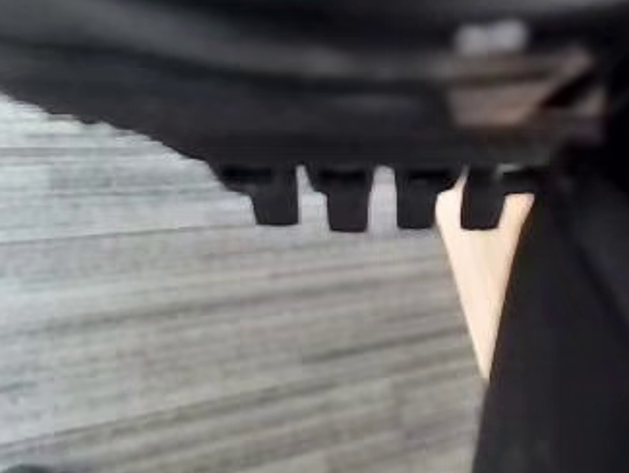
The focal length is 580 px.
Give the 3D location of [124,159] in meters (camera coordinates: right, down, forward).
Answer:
(-0.198, -0.078, 0.643)

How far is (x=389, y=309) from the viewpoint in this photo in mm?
662

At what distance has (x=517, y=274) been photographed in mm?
74

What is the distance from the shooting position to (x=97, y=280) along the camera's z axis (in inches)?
23.26

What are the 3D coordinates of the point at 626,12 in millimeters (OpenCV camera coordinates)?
(25, -18, 44)

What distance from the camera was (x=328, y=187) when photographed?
0.10 m

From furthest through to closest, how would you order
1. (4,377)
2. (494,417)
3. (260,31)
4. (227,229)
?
(227,229), (4,377), (494,417), (260,31)

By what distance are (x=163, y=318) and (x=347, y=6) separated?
575mm

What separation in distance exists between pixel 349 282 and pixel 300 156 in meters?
0.59

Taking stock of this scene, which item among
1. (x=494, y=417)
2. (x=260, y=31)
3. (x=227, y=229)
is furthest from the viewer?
(x=227, y=229)

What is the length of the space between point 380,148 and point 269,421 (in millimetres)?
551

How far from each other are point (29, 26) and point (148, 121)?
0.045 feet

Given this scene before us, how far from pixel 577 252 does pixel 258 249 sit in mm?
593

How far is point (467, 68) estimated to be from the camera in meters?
0.05

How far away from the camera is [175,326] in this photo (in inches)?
23.33

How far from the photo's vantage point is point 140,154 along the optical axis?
64.9cm

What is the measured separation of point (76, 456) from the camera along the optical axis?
531mm

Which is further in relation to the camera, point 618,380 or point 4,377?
point 4,377

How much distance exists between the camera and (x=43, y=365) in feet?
1.81

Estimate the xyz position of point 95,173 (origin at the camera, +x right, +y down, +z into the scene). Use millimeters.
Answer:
(-222, -62, 629)

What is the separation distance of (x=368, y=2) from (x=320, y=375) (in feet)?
1.94

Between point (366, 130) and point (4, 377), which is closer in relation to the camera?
point (366, 130)
